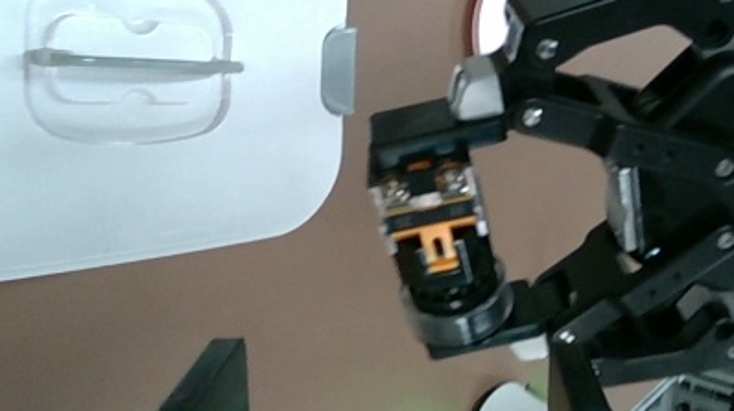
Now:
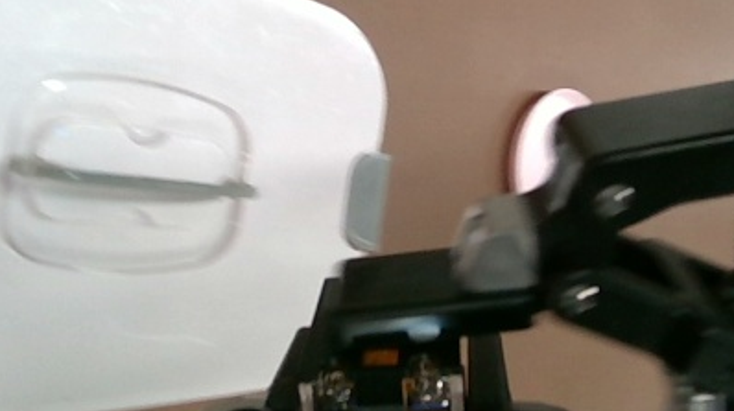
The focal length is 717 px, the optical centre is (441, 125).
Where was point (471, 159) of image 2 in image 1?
[434, 34]
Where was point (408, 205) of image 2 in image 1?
[380, 80]
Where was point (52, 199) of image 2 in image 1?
[69, 84]
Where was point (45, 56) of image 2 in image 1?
out of view
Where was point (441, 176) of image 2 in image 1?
[408, 51]
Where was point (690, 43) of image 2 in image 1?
out of view
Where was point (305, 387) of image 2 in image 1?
on the gripper
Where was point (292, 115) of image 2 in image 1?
out of view
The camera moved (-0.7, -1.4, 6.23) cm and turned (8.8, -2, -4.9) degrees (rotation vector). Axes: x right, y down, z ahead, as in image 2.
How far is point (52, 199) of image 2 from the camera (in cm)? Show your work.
In image 1: (69, 84)
Lens distortion: small
Without the rotation = (69, 84) rotated by (-8.8, 2, 4.9) degrees = (100, 164)
Parallax in x = 100 − 52 = 48 px
Pixels from centre = 100 − 441 = -341 px
Depth = (focal length × move right − pixels from centre × move ahead) ÷ parallax = (717 × (-0.7) − (-341) × 6.23) ÷ 48 = (-501.9 − (-2124.43)) ÷ 48 = 1622.53 ÷ 48 = 33.8 cm
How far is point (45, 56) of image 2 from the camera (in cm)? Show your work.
In image 1: out of view, so can't triangulate
Depth ≈ 33.0 cm
